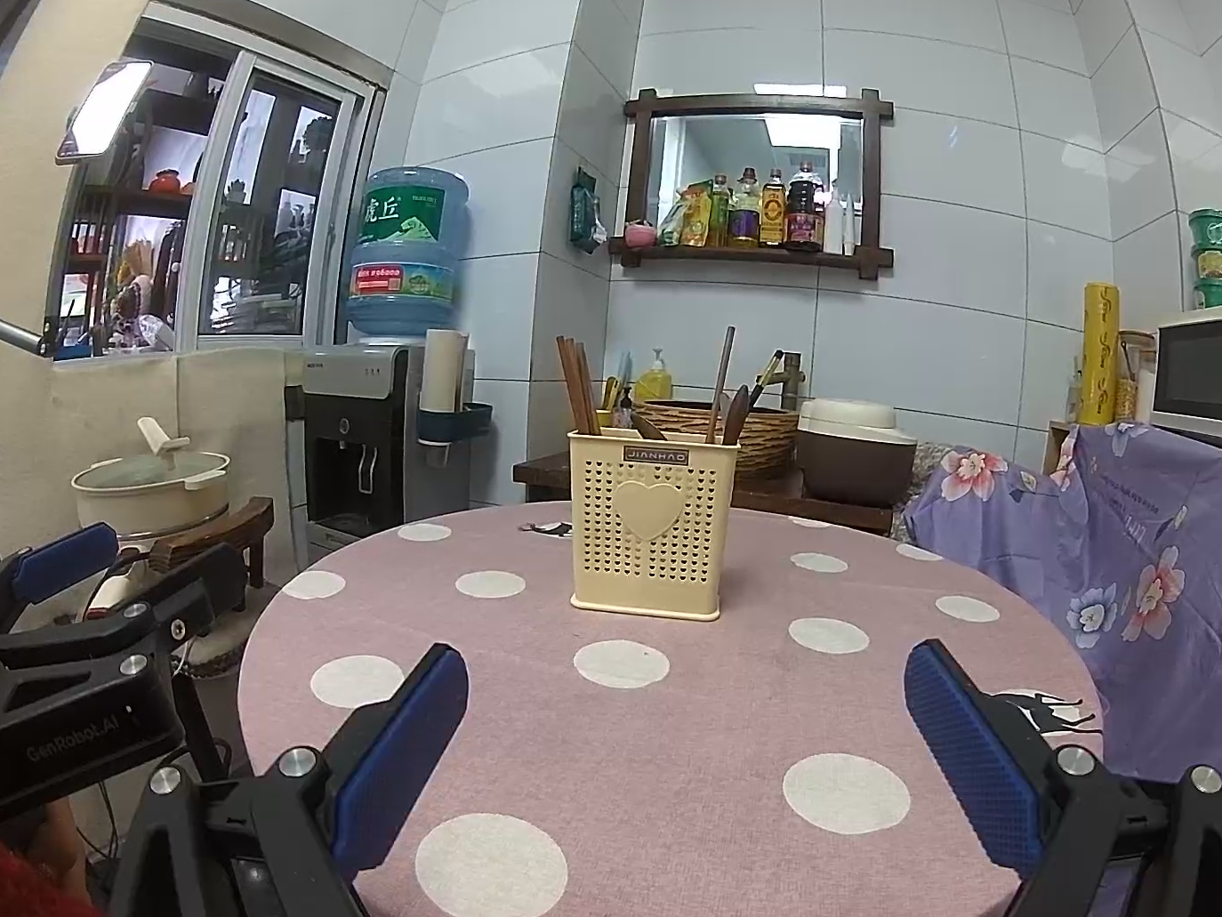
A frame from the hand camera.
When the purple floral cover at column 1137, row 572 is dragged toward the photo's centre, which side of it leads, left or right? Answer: left
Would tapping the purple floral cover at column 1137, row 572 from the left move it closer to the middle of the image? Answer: no
